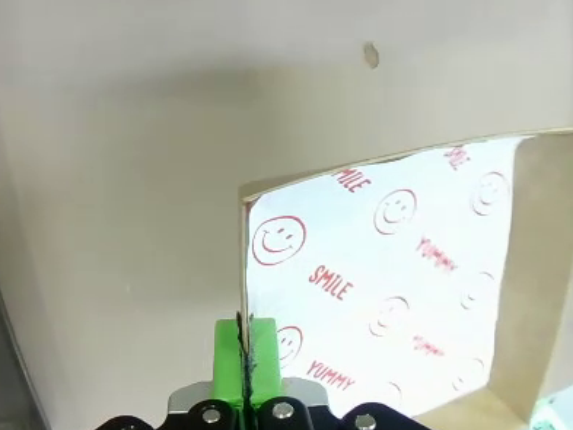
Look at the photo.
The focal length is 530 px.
<question>How far apart, point to point, are the box at (407,270) and the spot at (252,32), in millimetres?</question>
<answer>187 mm</answer>
<question>Verify: the spot at (534,150) has smaller depth from the camera than the spot at (336,85).</question>
<answer>Yes</answer>
<question>Determine whether the box at (407,270) is positioned farther from the camera than the spot at (301,391).</question>
<answer>Yes</answer>
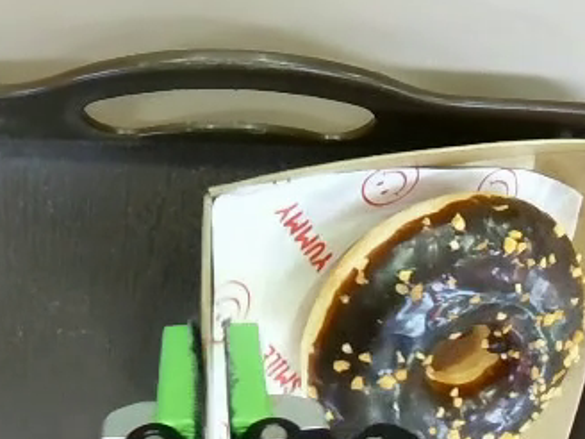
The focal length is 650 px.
<question>How far apart, point to point, are the brown tray at (18,245) and the sprinkled donut at (448,318), in millimetres?</question>
<answer>140 mm</answer>
<question>Verify: the brown tray at (18,245) has smaller depth from the camera than the sprinkled donut at (448,318).</question>
<answer>No</answer>
<question>Determine whether the spot at (352,54) is positioned farther from the camera than the spot at (498,284).</question>
<answer>Yes</answer>
